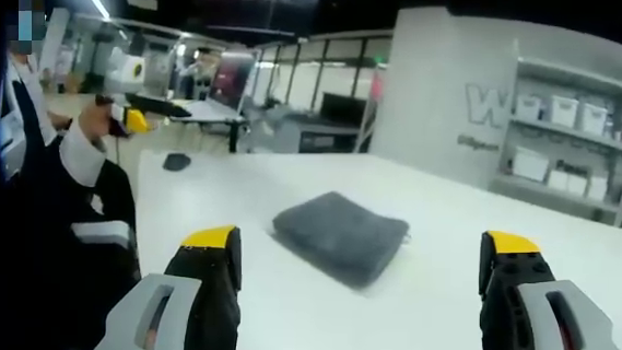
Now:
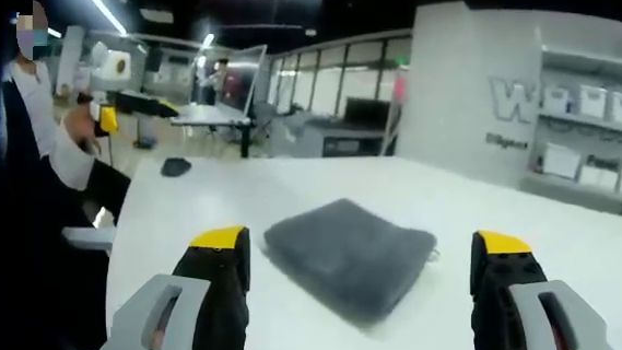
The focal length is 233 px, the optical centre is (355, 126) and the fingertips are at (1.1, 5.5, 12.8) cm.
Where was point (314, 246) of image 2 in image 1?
[314, 230]
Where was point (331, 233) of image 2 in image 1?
[327, 219]
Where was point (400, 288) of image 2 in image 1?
[382, 262]
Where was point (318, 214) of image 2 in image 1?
[314, 204]
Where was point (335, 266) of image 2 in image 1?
[332, 245]
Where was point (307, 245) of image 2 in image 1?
[309, 229]
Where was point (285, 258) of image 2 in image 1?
[292, 239]
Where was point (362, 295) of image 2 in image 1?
[354, 267]
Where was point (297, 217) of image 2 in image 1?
[299, 206]
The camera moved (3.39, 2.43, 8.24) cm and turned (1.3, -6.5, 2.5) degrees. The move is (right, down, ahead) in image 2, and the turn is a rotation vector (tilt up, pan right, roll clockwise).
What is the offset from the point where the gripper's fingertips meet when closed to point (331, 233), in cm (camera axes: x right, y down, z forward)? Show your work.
In image 1: (327, 219)
Lens distortion: small
With the camera's turn undone = (327, 219) rotated by (-1.3, 6.5, -2.5) degrees = (358, 225)
Disparity in x = 358 - 331 = 27 px
Pixels from centre = 358 - 355 = 3 px
Depth = (focal length * move right - pixels from centre * move ahead) / disparity = (233 * 3.39 - 3 * 8.24) / 27 = (789.87 - 24.72) / 27 = 765.15 / 27 = 28.3 cm
Right of the camera: about -3.1 cm
Down from the camera: about 14.0 cm
From the fingertips = (right, down, depth) - fingertips = (-3.1, 14.0, 28.3) - (1.1, 5.5, 12.8) = (-4.2, 8.5, 15.5) cm
Is that point where the fingertips would close? no
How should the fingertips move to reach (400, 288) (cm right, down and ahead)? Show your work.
In image 1: (382, 262)
Lens distortion: too large to triangulate
Estimated depth: about 20.2 cm
Right of the camera: about 4.8 cm
Down from the camera: about 17.2 cm
From the fingertips = (right, down, depth) - fingertips = (4.8, 17.2, 20.2) - (1.1, 5.5, 12.8) = (3.7, 11.7, 7.4) cm
Is that point where the fingertips would close? no
